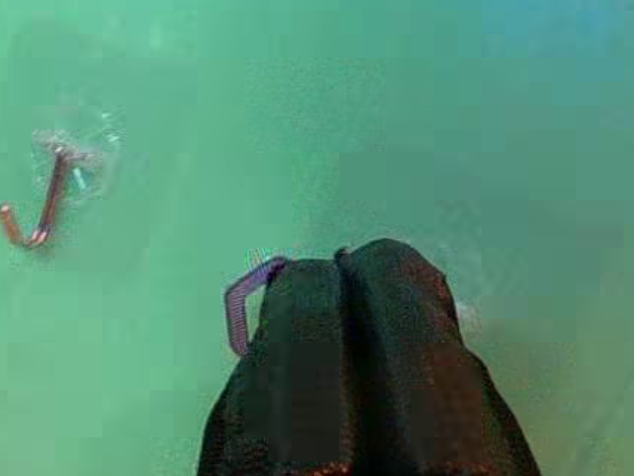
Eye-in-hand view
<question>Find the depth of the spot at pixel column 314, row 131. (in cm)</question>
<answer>12.8 cm.</answer>
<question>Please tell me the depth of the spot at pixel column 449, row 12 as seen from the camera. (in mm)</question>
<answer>119 mm.</answer>
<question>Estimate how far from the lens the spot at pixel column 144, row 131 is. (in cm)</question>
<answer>13.8 cm.</answer>
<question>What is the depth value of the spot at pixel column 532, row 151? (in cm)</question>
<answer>11.7 cm.</answer>
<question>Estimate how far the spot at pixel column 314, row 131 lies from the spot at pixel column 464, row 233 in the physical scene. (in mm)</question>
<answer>38 mm.</answer>
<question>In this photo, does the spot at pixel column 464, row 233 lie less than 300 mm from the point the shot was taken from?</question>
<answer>Yes.</answer>
